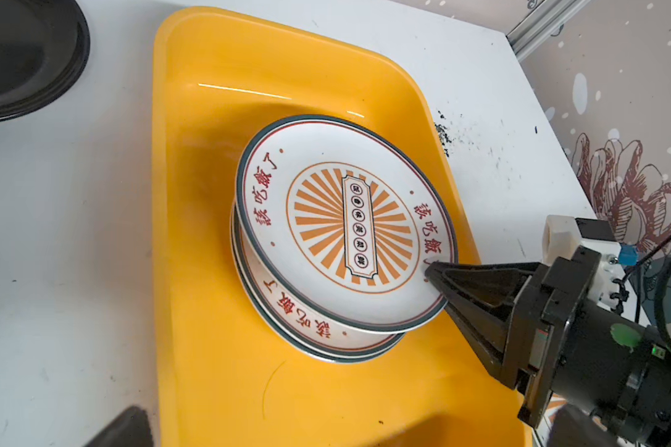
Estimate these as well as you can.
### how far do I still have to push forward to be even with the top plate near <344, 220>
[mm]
about 213 mm

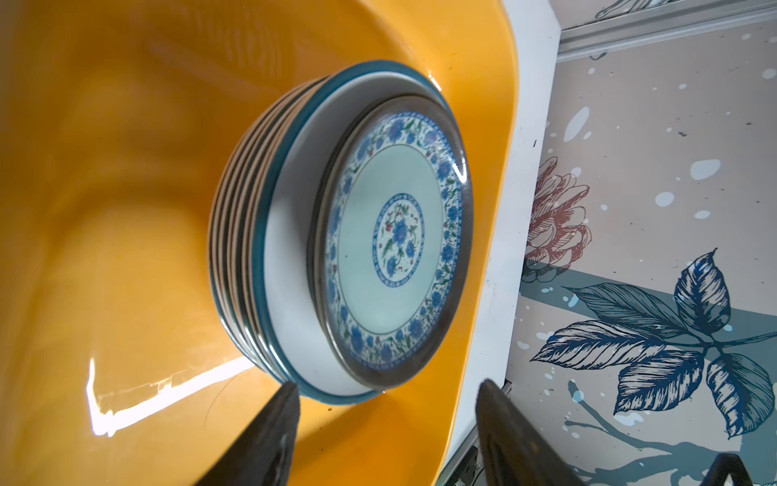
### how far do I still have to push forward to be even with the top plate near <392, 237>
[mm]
about 80 mm

